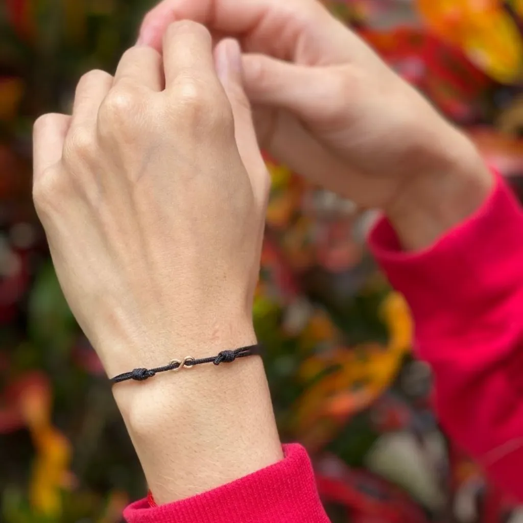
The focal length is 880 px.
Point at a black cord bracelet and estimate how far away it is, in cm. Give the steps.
Location: (188, 363)
Edge pixels: (110, 380), (260, 349)
Apparent span = √((260 - 110)² + (380 - 349)²) = 153 px
Actual span ≈ 5.7 cm
Depth = focal length · actual span / apparent span = 880 · 5.7 / 153 = 32.8 cm
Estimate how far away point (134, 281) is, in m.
0.333
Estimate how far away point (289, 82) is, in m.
0.420
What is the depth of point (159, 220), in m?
0.331
